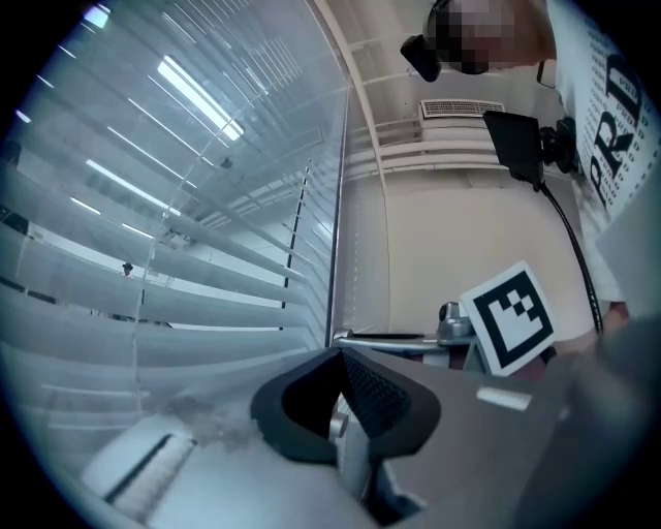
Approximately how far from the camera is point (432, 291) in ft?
4.26

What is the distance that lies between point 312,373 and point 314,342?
107mm

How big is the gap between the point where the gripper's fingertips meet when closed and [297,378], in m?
0.06

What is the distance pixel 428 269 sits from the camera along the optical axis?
4.525ft

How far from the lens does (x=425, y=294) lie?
131.3 cm

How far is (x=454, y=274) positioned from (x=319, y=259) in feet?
5.27

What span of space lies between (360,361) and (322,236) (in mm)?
157

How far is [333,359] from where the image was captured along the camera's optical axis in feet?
0.26

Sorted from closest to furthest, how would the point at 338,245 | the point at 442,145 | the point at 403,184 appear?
1. the point at 338,245
2. the point at 442,145
3. the point at 403,184

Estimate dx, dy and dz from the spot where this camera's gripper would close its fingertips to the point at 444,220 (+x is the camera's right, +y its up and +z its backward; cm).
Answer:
(122.7, 54.2, -135.4)

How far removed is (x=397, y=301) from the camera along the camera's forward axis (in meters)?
1.39

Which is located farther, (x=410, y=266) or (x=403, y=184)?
(x=403, y=184)

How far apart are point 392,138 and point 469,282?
1898 mm

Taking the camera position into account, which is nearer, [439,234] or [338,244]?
[338,244]

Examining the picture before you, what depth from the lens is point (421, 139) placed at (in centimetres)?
129.0

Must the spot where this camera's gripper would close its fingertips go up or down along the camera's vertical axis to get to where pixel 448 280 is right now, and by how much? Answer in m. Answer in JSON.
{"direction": "down", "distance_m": 0.094}

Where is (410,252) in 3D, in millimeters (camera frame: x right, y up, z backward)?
(802, 127, -1495)

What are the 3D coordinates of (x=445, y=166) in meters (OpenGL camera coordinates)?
(1.280, 1.109, -1.356)

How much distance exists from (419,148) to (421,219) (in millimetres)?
766

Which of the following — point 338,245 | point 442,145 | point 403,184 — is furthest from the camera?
point 403,184

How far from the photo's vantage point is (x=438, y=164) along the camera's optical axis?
137.1 cm

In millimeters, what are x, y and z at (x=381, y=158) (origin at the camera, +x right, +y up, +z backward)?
(552, 1189, -1500)

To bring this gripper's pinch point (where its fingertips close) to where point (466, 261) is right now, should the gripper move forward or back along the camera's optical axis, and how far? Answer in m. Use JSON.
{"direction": "forward", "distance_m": 1.143}

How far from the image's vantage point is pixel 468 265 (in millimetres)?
1235

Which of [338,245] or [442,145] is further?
[442,145]

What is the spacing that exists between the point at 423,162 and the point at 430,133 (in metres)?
0.32

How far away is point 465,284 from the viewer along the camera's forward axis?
1198 millimetres
